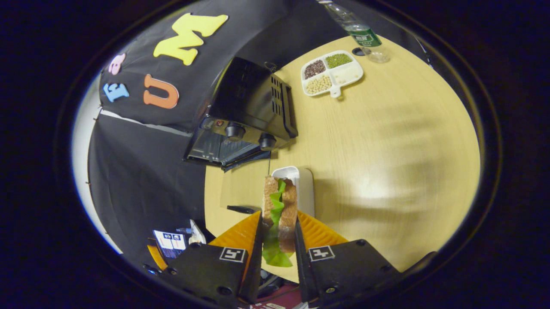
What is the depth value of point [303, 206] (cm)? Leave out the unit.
20.9
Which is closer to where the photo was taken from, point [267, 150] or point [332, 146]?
point [332, 146]
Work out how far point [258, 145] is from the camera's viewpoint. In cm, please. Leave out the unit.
33.3
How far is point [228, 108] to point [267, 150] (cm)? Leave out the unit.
12.4
